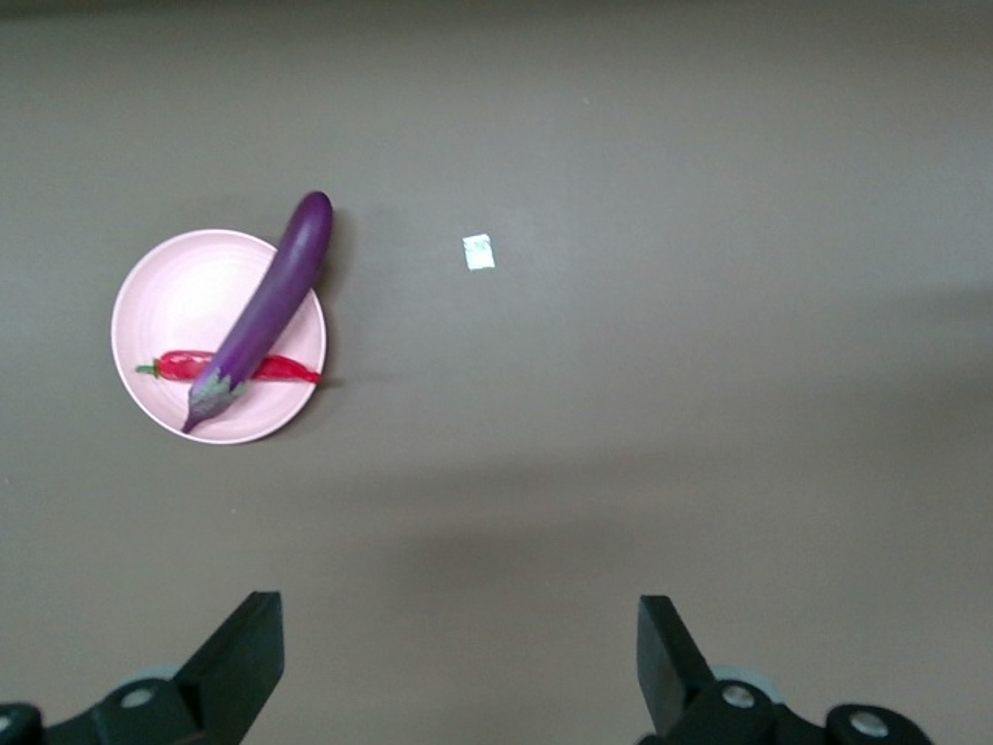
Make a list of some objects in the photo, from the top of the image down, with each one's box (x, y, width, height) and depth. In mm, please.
- purple eggplant: [182, 192, 152, 241]; 516 mm
- pink plate: [112, 230, 214, 214]; 568 mm
- white square sticker: [462, 234, 33, 36]; 571 mm
- red chili pepper: [137, 351, 184, 32]; 538 mm

